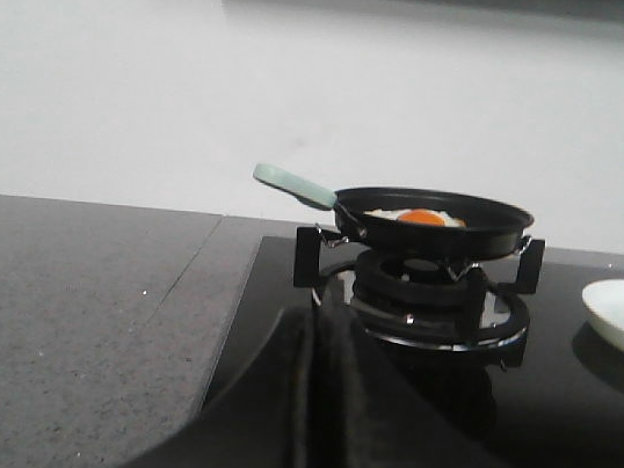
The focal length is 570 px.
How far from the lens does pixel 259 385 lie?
8.8 cm

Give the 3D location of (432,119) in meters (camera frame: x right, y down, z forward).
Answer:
(0.151, -0.144, 0.710)

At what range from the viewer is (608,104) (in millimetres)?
701

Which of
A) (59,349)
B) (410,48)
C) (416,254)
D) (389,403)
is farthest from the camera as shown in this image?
(410,48)

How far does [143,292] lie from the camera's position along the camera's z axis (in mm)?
473

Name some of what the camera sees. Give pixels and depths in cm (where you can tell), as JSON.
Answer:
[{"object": "fried egg", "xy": [419, 218]}, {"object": "pale green handle", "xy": [295, 184], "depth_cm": 38.6}]

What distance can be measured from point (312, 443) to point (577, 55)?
0.72m

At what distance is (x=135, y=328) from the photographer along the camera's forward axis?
16.09 inches

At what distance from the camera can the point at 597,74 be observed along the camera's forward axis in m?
0.69

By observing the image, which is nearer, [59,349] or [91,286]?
[59,349]

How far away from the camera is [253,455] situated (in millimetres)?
65

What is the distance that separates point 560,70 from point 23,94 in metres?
0.66

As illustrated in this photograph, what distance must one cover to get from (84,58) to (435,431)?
2.382 ft

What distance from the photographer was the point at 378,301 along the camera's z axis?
445mm

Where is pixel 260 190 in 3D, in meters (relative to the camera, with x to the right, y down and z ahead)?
(-0.067, -0.057, 0.741)

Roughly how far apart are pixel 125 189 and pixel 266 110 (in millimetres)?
210

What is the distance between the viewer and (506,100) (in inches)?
27.62

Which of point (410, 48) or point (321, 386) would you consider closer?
point (321, 386)
